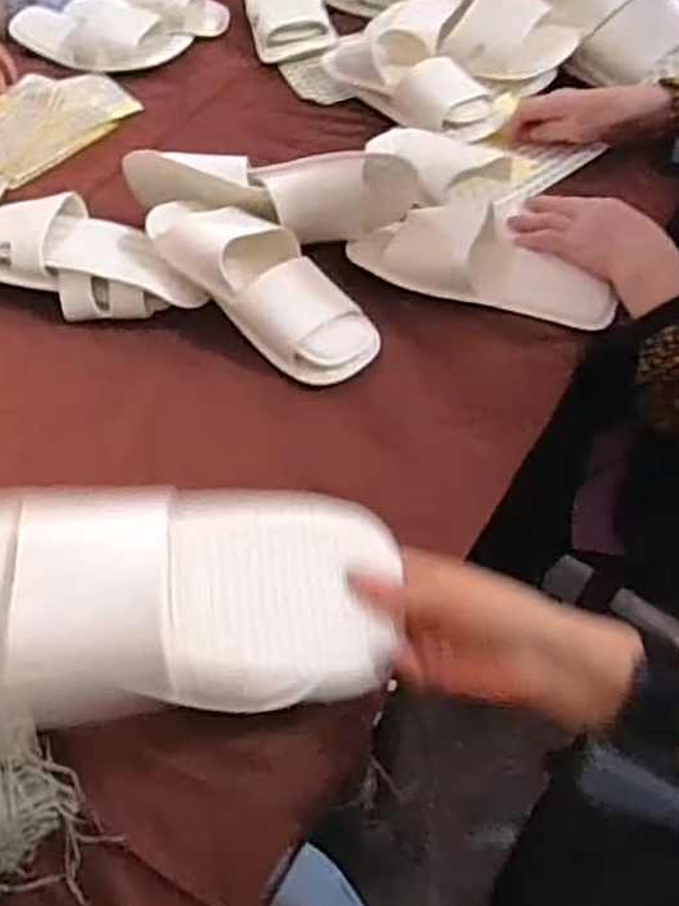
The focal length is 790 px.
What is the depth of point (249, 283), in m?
0.736
